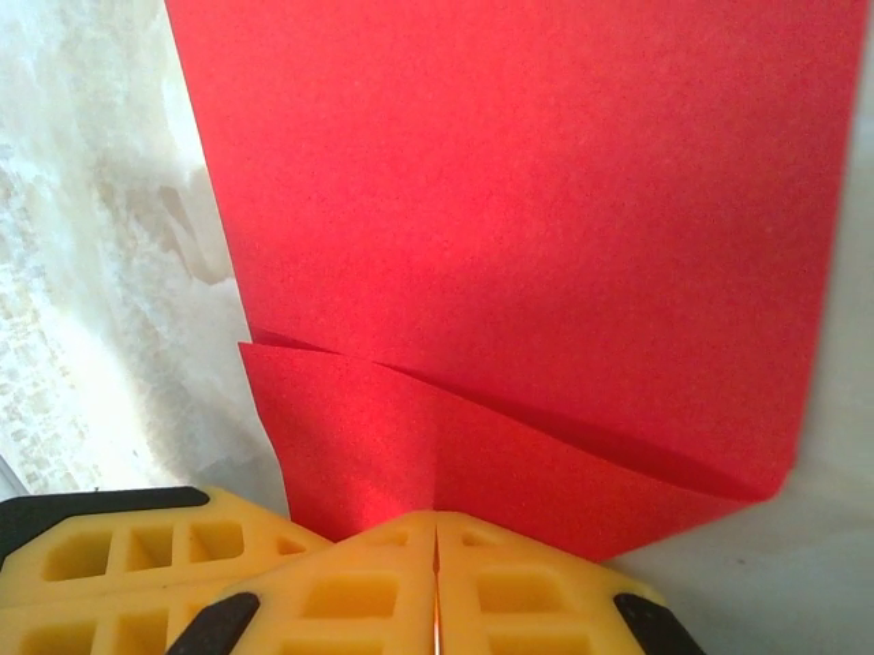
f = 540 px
Prompt: teleop check: sideways distance from claw to the red paper @ (544, 217)? (in cm) Digits only. Count right as positive.
Response: 1.1

